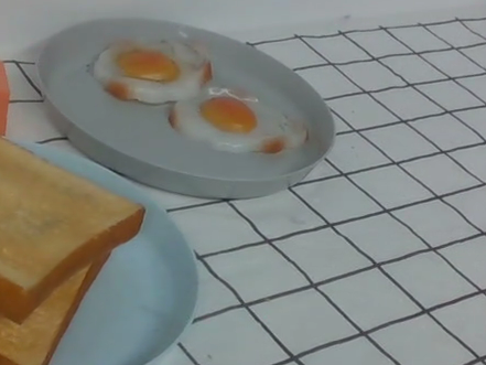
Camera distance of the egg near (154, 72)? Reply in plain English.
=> In this image, the depth of the egg near (154, 72) is roughly 25 in.
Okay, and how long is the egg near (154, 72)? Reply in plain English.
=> The physical length of the egg near (154, 72) comes to roughly 3 in.
